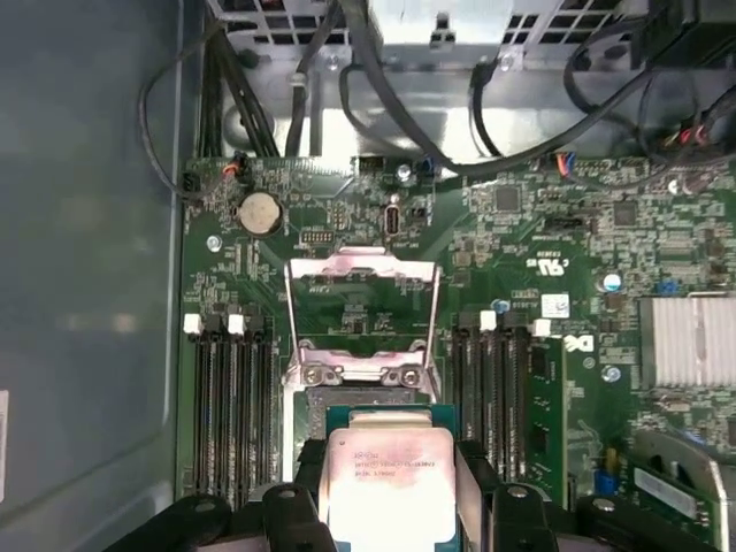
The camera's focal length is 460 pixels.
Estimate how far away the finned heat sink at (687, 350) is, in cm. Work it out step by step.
Real span ≈ 4.1 cm
Endpoints: (687, 298), (688, 385)
Span in pixels = √((688 - 687)² + (385 - 298)²) = 87 px
Distance = focal length · real span / span in pixels = 460 · 4.1 / 87 = 21.7 cm
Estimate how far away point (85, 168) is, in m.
0.150
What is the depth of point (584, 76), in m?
0.245
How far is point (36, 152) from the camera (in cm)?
12.6
